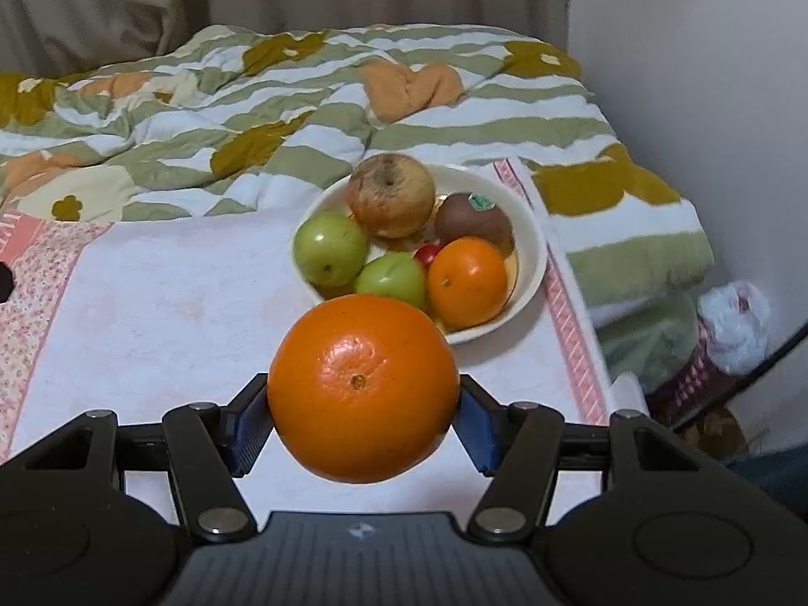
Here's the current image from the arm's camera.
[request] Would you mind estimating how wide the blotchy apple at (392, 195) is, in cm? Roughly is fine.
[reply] About 7 cm
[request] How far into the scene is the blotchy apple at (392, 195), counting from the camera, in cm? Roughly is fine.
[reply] About 37 cm
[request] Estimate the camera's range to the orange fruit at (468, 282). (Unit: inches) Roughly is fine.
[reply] About 12 in
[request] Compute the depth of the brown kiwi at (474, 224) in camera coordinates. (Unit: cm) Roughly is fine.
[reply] About 37 cm
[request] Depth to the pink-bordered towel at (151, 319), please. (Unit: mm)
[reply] About 388 mm
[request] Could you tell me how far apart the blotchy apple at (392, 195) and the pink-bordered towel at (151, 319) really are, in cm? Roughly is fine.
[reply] About 23 cm
